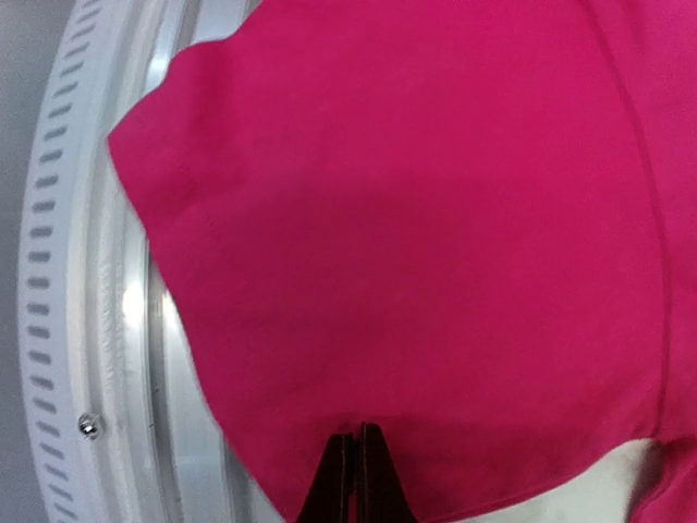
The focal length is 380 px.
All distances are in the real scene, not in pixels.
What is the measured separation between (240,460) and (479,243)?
0.09 metres

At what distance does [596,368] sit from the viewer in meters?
0.09

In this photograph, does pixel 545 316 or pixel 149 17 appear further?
pixel 149 17

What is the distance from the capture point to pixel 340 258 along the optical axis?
0.326ft

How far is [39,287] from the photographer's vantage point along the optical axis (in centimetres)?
12.1

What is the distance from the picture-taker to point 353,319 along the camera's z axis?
97 millimetres

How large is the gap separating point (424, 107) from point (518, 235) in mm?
45

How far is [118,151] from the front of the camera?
110 millimetres

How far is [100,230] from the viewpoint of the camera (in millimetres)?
117

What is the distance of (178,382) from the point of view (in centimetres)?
10.9

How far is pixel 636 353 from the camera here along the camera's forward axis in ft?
0.27

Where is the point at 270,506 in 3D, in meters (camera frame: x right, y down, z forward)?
(-0.022, 0.079, 0.102)

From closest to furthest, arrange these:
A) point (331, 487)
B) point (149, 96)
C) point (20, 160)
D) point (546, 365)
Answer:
point (331, 487) < point (546, 365) < point (149, 96) < point (20, 160)

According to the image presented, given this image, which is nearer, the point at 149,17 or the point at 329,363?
the point at 329,363

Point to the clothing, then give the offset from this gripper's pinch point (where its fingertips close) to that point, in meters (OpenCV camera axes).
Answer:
[414,217], offset (0.019, -0.063, 0.005)

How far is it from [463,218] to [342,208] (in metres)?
0.03

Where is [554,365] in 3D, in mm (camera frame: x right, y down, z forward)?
(58, 29, 88)

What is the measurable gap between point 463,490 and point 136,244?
0.13 metres
